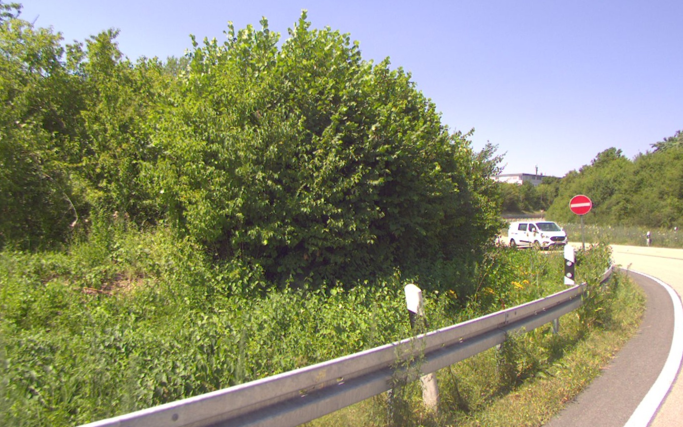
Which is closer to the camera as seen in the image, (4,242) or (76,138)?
(4,242)

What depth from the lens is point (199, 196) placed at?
24.0ft

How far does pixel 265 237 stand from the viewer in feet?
23.2

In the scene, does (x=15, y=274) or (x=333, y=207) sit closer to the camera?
(x=15, y=274)

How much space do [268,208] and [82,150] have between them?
543 centimetres

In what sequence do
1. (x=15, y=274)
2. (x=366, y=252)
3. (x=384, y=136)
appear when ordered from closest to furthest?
1. (x=15, y=274)
2. (x=384, y=136)
3. (x=366, y=252)

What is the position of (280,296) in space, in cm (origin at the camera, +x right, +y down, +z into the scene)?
(-83, 110, 665)

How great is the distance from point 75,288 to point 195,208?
2.19m

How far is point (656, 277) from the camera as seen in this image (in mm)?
16063

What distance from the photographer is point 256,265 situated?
26.7ft

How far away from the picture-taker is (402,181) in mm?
10204

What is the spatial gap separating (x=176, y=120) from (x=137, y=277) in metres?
2.58

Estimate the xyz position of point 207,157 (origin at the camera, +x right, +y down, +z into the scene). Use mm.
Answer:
(-2290, -915, 8151)

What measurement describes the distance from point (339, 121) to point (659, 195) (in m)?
74.1

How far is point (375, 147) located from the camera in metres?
8.56

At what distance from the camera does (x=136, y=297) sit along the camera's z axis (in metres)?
6.05

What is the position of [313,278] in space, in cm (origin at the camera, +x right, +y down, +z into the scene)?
(-43, 94, 733)

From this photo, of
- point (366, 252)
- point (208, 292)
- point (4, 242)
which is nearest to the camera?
point (208, 292)

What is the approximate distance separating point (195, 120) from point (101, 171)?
4.41m

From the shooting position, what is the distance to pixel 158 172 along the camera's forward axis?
7928 mm

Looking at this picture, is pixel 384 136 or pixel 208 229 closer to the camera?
pixel 208 229

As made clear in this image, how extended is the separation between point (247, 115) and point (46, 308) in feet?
14.4

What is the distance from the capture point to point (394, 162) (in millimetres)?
9404
